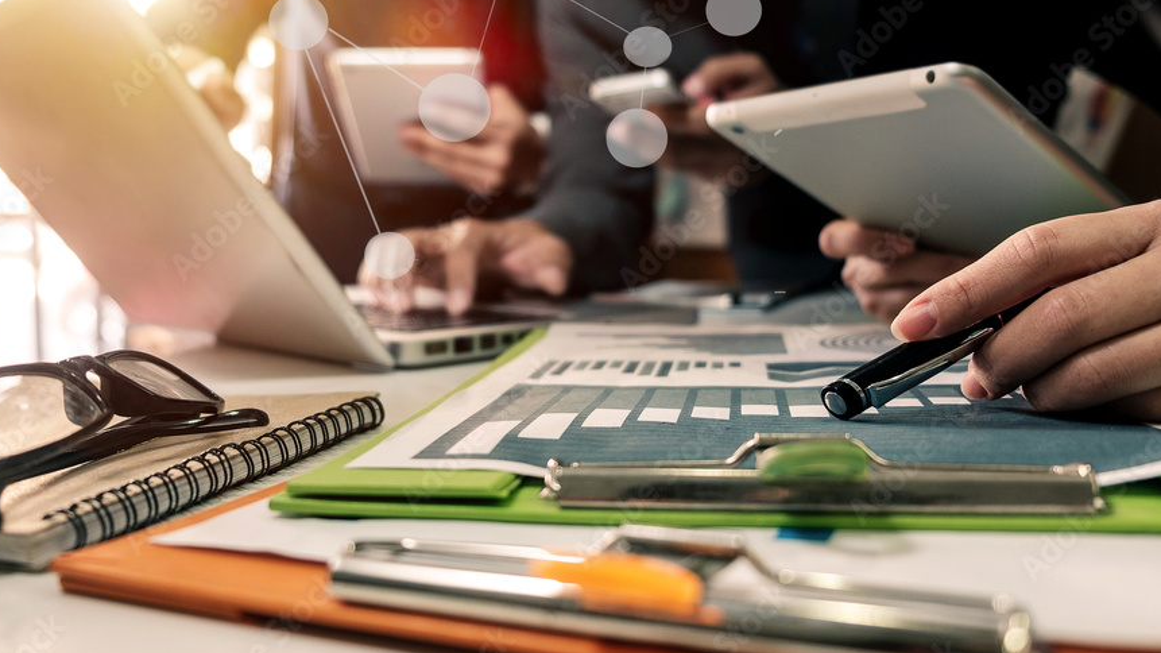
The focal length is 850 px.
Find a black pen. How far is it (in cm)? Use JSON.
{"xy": [909, 367], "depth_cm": 23.9}
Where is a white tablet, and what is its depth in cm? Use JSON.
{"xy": [920, 157], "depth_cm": 30.0}
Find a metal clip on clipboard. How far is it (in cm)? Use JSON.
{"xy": [693, 607], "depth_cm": 13.7}
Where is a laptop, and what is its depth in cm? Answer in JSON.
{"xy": [163, 181], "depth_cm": 33.5}
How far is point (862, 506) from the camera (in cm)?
17.6
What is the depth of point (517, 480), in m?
0.20
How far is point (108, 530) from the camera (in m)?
0.19
